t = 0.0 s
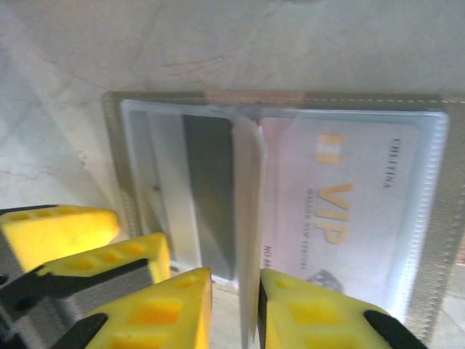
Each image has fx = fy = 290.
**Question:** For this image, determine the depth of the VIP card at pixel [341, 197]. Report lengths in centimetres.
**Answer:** 11.1 cm

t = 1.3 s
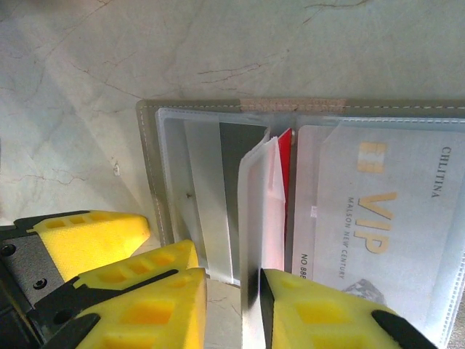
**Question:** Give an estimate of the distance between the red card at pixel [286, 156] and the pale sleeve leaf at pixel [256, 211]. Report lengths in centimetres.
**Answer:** 3.1 cm

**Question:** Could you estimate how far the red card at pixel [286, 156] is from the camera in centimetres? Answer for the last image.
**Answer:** 11.3 cm

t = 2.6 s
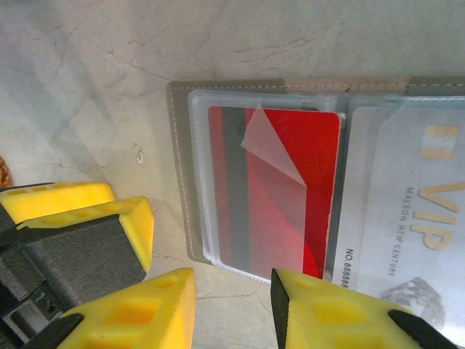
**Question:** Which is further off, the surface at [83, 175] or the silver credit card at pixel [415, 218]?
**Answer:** the surface at [83, 175]

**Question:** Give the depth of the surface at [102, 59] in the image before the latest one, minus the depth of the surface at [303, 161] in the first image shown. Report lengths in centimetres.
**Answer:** 4.4 cm

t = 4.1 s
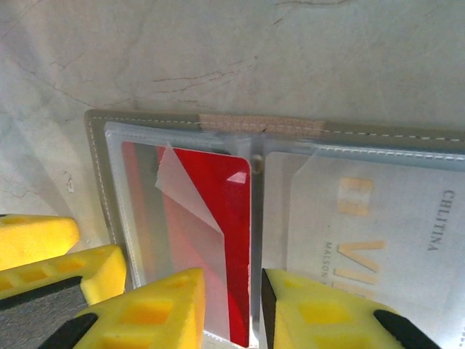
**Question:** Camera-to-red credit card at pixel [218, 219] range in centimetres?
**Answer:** 10.7 cm

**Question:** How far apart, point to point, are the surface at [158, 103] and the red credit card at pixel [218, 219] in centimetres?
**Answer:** 5.1 cm

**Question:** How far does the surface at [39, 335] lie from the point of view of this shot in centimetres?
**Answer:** 9.0 cm

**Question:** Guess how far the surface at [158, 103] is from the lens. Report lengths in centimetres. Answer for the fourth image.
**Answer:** 11.3 cm

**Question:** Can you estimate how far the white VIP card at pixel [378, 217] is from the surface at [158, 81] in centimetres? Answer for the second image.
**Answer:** 11.9 cm

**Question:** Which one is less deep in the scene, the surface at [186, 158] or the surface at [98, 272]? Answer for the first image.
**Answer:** the surface at [98, 272]

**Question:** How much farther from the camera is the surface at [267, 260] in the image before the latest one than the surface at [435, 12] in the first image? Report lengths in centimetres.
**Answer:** 5.3 cm

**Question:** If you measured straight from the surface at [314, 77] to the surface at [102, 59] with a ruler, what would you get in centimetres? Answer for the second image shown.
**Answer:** 11.6 cm

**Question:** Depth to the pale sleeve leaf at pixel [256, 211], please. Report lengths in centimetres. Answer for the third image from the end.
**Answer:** 9.2 cm

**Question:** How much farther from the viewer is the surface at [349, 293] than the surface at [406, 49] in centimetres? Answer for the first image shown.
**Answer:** 2.9 cm

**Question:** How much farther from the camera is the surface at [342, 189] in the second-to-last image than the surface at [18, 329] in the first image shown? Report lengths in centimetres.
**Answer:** 2.6 cm

